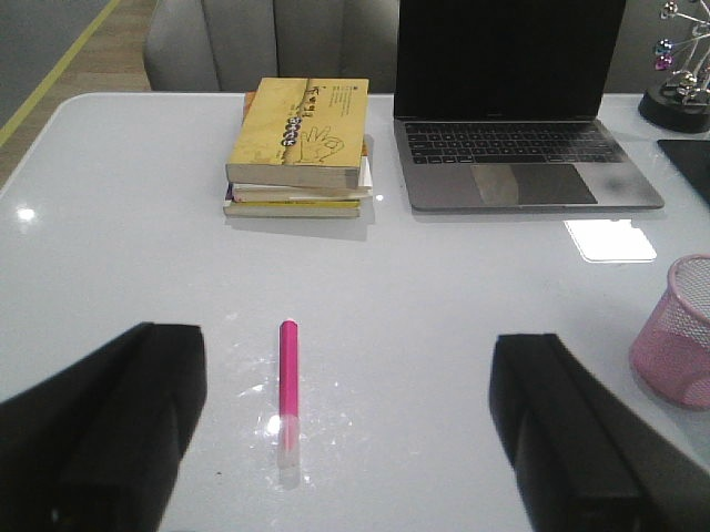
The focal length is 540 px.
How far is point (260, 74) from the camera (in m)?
1.08
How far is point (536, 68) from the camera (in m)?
0.76
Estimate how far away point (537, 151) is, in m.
0.73
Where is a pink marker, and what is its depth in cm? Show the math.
Pixel: (290, 431)
Endpoints: (288, 320), (288, 467)
Span in pixels = 467 - 320 = 147 px
Real span ~ 12.4 cm
Distance from the camera = focal length * real span / span in pixels = 540 * 12.4 / 147 = 45.6 cm
